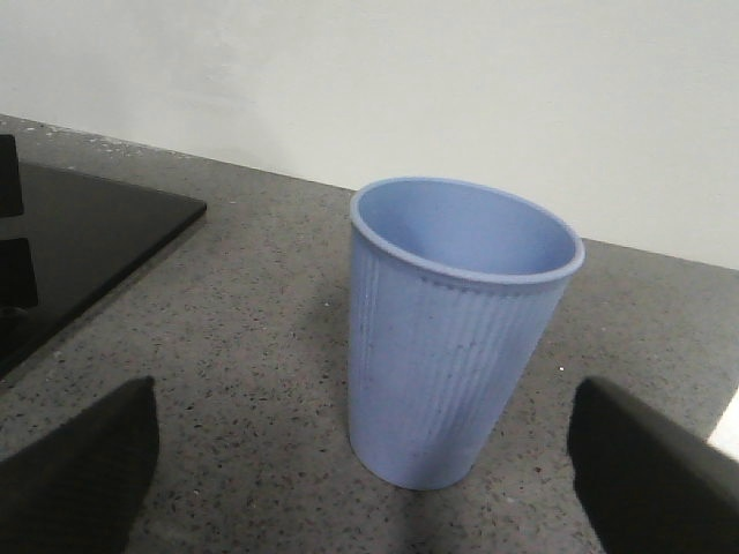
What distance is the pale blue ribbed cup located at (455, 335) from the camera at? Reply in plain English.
The camera sees the pale blue ribbed cup located at (455, 335) at a depth of 16.7 centimetres.
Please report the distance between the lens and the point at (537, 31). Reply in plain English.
From where the picture was taken, the point at (537, 31) is about 41.9 centimetres away.
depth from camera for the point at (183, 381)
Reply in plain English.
In this image, the depth of the point at (183, 381) is roughly 25.8 centimetres.
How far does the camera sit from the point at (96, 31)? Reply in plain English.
The photo places the point at (96, 31) at a depth of 47.6 centimetres.
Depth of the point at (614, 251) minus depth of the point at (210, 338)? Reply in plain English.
Along the optical axis, the point at (614, 251) lies beyond the point at (210, 338) by 16.8 centimetres.
